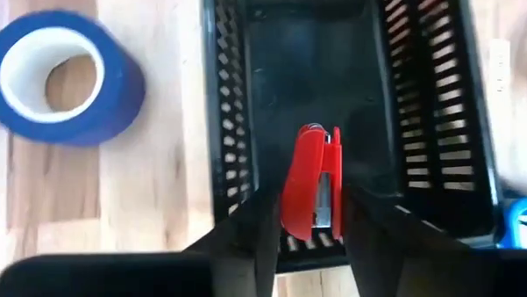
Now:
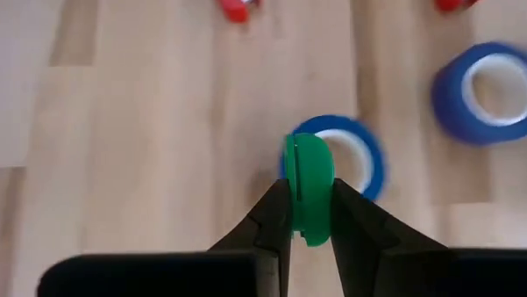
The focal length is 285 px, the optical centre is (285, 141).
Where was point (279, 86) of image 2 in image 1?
out of view
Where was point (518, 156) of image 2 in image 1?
[137, 158]
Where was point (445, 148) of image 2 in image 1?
[38, 152]
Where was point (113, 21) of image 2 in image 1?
out of view
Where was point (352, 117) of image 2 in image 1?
out of view
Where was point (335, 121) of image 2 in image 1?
out of view
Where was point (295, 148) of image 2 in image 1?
moved
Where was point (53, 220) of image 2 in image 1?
out of view
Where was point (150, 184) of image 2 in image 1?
out of view
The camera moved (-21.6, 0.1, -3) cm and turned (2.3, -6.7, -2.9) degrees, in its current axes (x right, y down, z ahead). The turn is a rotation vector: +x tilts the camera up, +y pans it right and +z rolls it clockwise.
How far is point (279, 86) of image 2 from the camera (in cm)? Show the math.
Same point in image 1: out of view, so can't triangulate
Estimated depth ~ 19.4 cm
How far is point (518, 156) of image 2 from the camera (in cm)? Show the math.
Same point in image 1: (137, 158)
Lens distortion: small
With the camera's turn undone = (137, 158) rotated by (-2.3, 6.7, 2.9) degrees = (176, 162)
Shift in x = 176 - 518 = -342 px
Pixels from centre = 176 - 285 = -109 px
Depth = (focal length * move right - pixels from centre * move ahead) / shift = (285 * (-21.6) - (-109) * (-3)) / (-342) = (-6156 - 327) / (-342) = -6483 / (-342) = 19.0 cm
